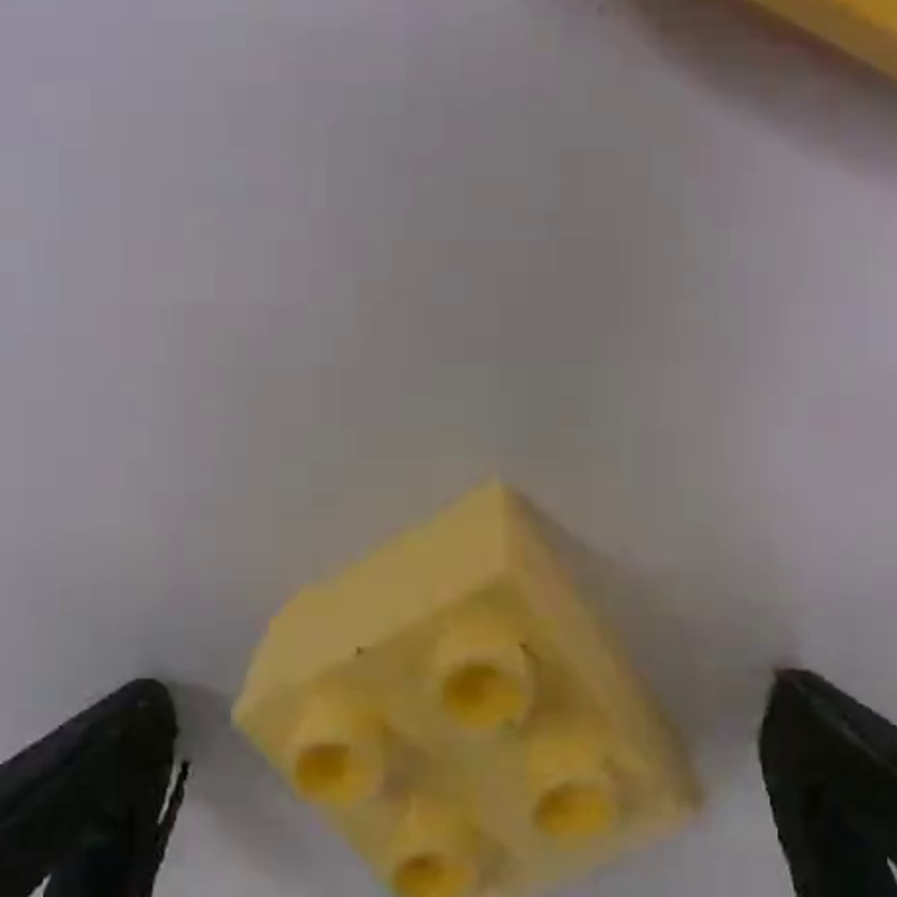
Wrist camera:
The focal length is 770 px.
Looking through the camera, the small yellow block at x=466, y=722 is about 7.1 cm away.
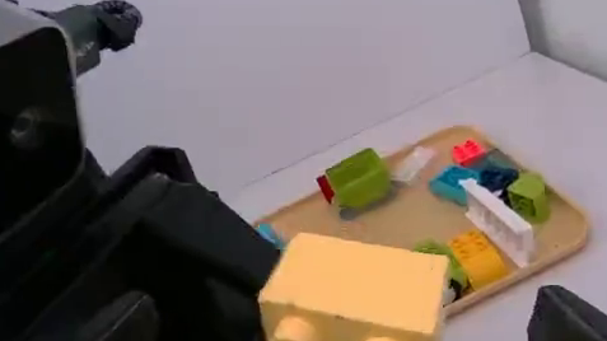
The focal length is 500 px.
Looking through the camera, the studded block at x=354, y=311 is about 8.6 cm away.
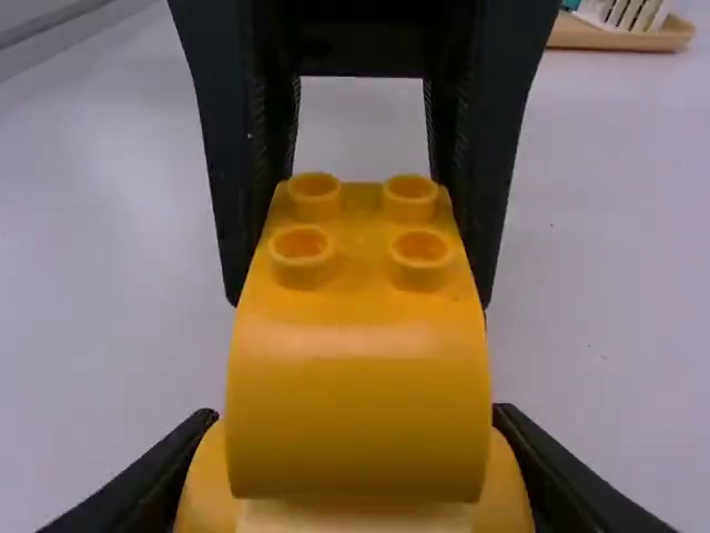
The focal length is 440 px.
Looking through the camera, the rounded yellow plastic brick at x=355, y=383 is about 5.3 cm away.
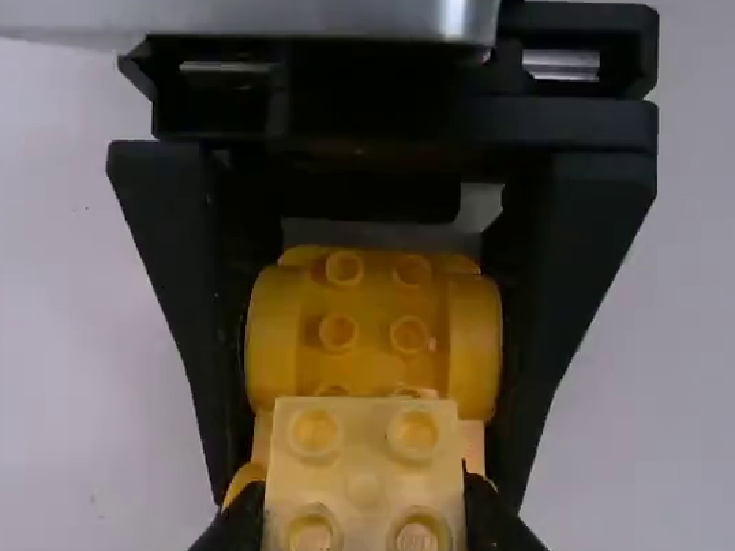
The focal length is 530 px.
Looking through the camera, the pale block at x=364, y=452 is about 9.0 cm away.
